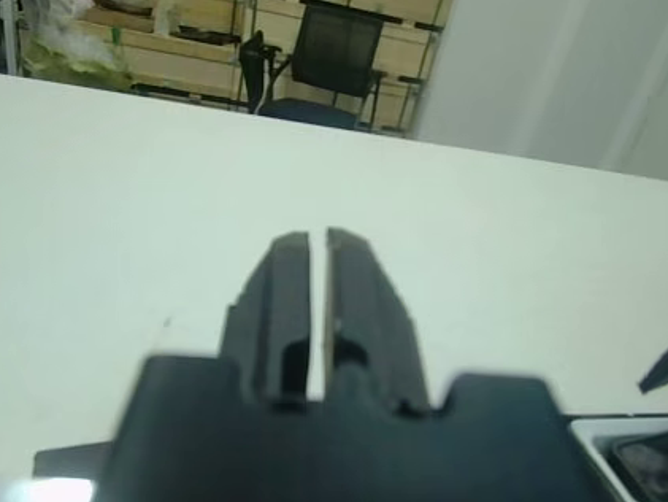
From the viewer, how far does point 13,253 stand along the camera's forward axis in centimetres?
26.5

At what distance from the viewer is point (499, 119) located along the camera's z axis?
102.49 inches

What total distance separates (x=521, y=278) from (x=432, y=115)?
8.067ft

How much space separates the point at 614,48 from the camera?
7.771ft

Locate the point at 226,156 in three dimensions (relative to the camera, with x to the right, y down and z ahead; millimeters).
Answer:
(-116, -101, 505)

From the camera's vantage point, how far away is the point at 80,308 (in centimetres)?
23.2

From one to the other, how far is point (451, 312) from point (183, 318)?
0.532ft

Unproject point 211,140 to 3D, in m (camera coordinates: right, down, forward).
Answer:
(-0.143, -0.129, 0.550)

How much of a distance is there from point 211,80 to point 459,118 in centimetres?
133.4

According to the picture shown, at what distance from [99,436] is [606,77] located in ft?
9.300

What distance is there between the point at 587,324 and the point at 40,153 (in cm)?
46.2

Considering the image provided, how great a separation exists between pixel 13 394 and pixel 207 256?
0.471ft

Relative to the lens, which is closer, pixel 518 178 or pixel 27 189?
pixel 27 189

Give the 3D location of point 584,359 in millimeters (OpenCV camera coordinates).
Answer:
(146, 64, 275)

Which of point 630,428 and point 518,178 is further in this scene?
point 518,178

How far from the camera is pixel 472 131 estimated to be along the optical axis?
8.709 ft

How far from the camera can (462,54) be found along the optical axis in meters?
2.527

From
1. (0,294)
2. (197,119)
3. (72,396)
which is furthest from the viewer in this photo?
(197,119)

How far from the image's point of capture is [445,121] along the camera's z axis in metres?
2.661

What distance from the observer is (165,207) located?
0.360 metres

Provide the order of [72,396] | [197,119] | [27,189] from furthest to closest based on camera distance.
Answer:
[197,119], [27,189], [72,396]

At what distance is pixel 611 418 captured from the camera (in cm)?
19.9

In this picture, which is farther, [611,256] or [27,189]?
[611,256]
